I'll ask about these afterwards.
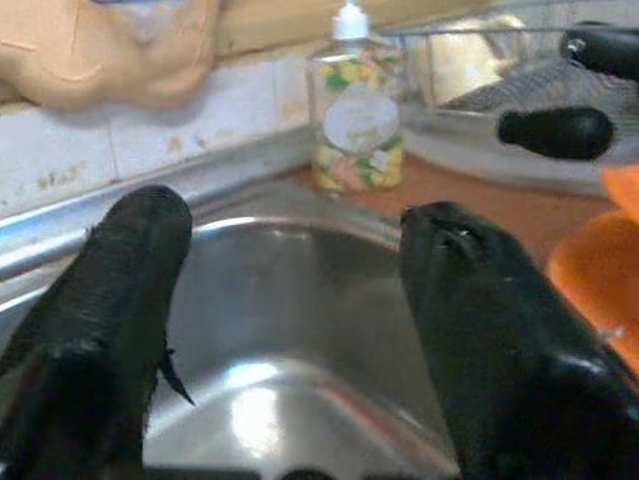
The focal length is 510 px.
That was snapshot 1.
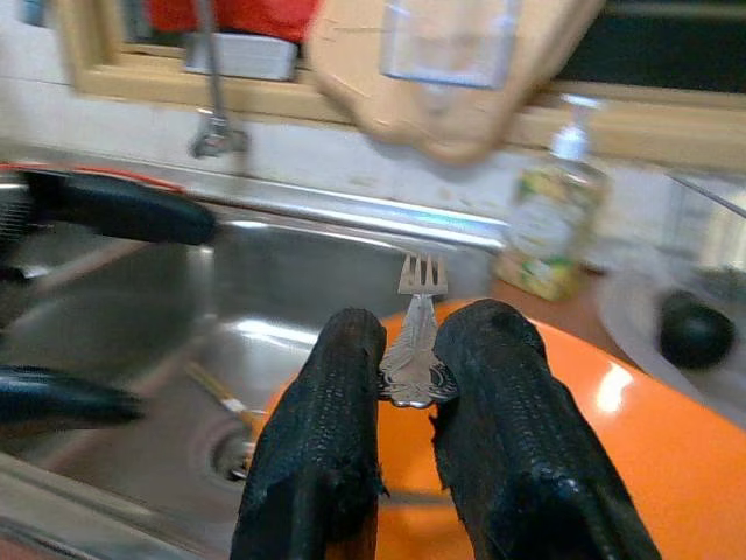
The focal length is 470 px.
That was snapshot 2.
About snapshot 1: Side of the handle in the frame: right.
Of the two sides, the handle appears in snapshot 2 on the left.
